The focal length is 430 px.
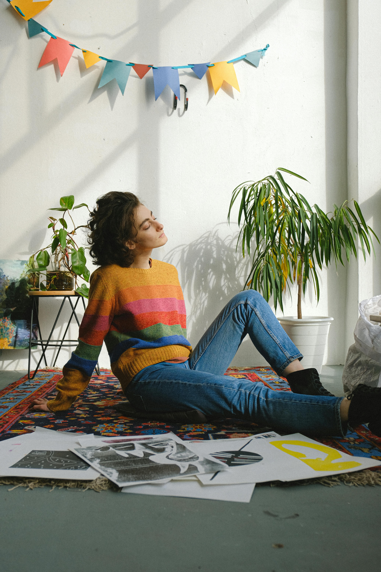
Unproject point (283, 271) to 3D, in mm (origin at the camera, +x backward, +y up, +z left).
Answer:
(-2521, 86, -539)

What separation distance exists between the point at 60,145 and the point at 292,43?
158cm

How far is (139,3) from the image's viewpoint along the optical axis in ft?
8.61

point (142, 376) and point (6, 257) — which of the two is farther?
point (6, 257)

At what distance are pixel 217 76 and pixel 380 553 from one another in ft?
8.54

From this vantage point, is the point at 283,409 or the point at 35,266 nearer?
the point at 283,409

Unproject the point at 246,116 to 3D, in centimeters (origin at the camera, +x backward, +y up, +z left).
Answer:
(-270, 106, -35)

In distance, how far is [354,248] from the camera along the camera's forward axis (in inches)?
94.4

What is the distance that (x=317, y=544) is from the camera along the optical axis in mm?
681

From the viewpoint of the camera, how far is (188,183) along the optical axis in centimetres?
266

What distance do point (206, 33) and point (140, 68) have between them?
0.48 m

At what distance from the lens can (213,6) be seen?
269 cm

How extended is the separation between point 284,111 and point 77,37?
1.33 metres

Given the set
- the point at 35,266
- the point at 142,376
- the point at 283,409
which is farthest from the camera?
the point at 35,266

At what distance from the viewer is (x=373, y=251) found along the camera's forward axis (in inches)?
101

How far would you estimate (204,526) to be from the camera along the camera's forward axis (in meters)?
0.73

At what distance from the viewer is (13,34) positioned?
2549mm

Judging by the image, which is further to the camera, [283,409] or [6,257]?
[6,257]

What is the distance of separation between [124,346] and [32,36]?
2145mm

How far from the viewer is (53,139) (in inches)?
102

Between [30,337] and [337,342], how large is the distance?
6.02 feet

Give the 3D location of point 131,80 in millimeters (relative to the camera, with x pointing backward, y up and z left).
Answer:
(-2621, 1241, 356)

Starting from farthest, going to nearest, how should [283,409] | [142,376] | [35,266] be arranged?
[35,266], [142,376], [283,409]
